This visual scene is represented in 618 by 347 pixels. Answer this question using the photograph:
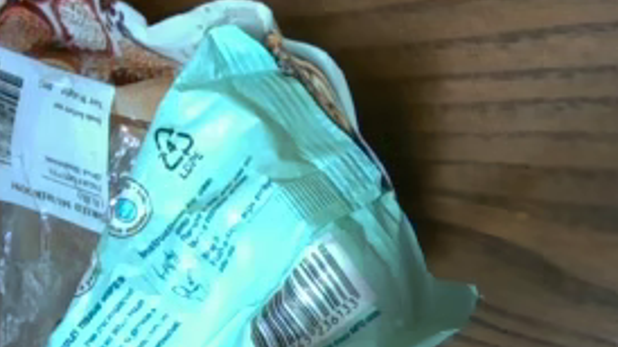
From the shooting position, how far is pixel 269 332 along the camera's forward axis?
14.1 cm

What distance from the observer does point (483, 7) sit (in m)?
0.15

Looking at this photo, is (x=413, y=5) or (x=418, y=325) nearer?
(x=418, y=325)

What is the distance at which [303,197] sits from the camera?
0.14 meters

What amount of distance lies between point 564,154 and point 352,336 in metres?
0.05

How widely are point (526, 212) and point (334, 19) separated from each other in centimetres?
6.2

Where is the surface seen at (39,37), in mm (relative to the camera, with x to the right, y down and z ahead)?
(-69, -35, 203)

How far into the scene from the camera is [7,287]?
0.21 metres

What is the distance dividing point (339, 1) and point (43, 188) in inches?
3.63

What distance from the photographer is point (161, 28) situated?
0.17m

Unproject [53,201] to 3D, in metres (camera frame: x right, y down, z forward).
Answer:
(-0.066, 0.008, 0.200)

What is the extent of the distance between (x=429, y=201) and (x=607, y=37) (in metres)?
0.05

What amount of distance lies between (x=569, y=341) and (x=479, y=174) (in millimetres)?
40

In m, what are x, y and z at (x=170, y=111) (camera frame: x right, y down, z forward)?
(-0.029, -0.013, 0.161)

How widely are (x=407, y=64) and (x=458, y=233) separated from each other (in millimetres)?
38

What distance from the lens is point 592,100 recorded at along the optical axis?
134mm

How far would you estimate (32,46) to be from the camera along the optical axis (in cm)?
20.1

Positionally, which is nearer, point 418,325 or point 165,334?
point 418,325

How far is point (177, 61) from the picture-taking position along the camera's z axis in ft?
0.59

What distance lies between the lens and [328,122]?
154mm
